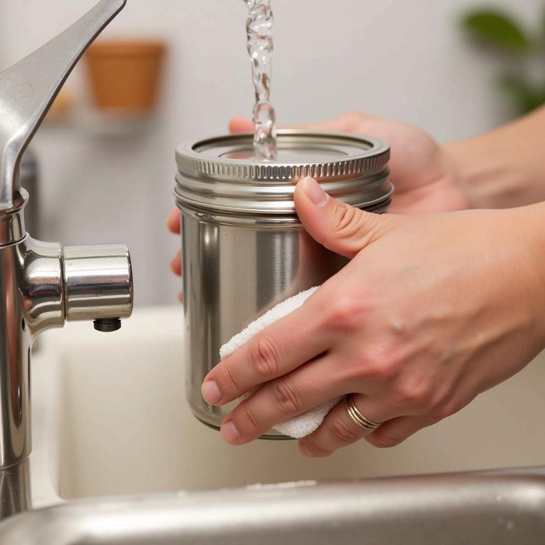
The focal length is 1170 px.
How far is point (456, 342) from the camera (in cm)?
49.5
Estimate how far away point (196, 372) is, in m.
0.534
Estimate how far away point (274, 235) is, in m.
0.491
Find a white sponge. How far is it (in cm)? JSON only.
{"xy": [257, 326], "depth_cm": 50.1}
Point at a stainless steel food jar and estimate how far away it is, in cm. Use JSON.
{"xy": [257, 232], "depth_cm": 49.1}
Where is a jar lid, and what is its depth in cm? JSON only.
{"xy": [278, 178], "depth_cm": 48.9}
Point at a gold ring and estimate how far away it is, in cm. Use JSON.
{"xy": [358, 414], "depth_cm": 50.9}
